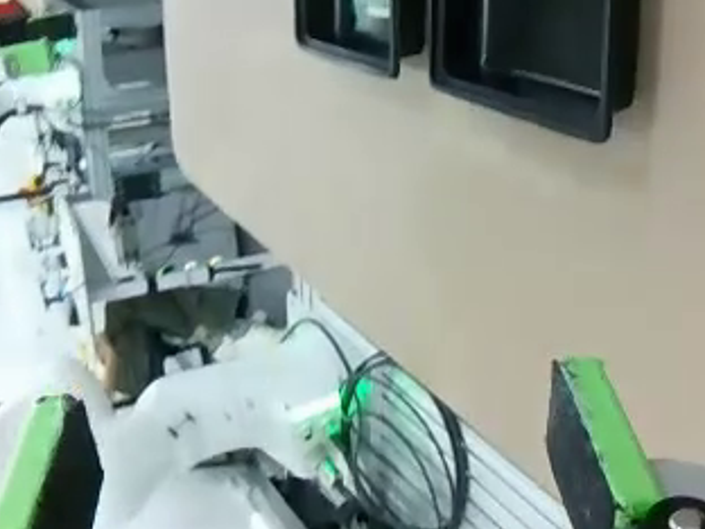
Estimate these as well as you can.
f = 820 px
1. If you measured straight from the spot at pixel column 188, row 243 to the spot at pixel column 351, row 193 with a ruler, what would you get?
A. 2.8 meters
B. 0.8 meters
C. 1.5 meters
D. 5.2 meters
A
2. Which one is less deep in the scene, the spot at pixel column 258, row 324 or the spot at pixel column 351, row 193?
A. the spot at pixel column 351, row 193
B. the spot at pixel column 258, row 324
A
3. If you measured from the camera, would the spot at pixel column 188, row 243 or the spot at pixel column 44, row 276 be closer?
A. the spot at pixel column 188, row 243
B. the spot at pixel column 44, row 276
B
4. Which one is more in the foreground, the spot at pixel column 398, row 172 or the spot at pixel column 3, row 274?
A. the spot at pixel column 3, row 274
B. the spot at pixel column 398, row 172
B
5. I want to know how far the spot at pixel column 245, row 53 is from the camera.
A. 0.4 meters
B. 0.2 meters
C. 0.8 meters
C
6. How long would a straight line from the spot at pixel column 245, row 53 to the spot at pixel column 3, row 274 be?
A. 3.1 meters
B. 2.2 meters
B
